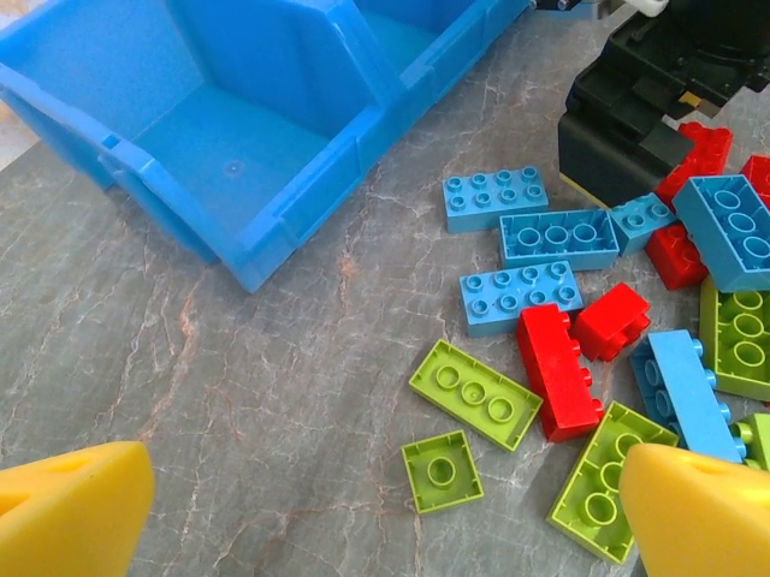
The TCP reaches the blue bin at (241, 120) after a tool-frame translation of 12.5 cm left, 2.6 cm up and 35.5 cm forward.
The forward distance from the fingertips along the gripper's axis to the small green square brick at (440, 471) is 10.5 cm.
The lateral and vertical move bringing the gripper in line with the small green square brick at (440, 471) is 2.8 cm right and 11.3 cm down.
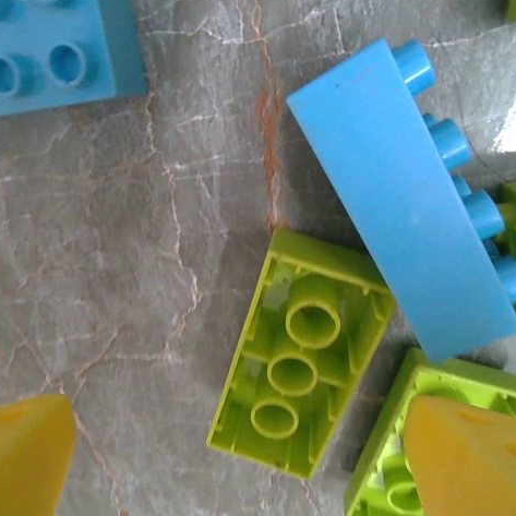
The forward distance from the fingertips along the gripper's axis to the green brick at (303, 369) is 2.2 cm.
